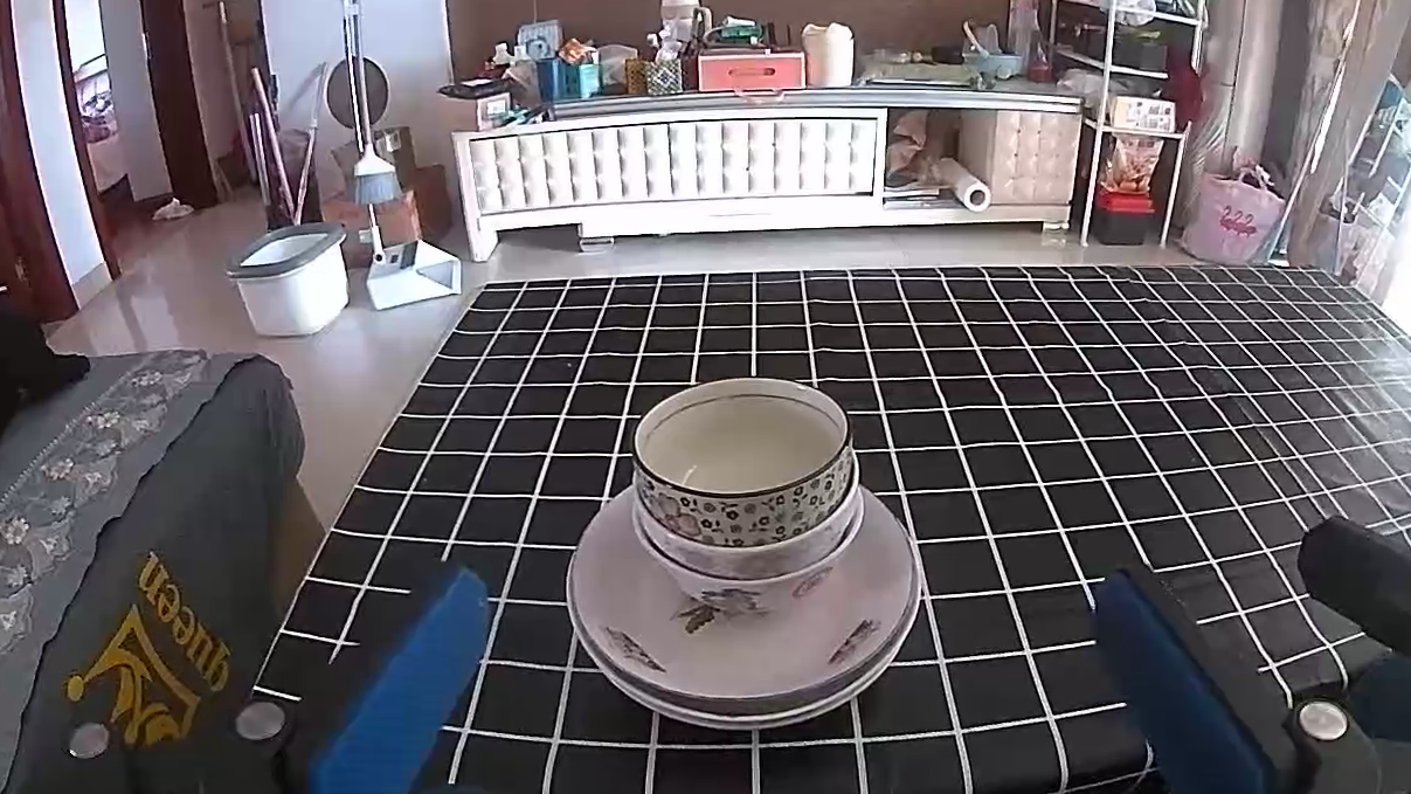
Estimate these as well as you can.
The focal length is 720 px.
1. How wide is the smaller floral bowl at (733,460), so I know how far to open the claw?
10.2cm.
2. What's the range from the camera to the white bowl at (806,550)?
30.9cm.
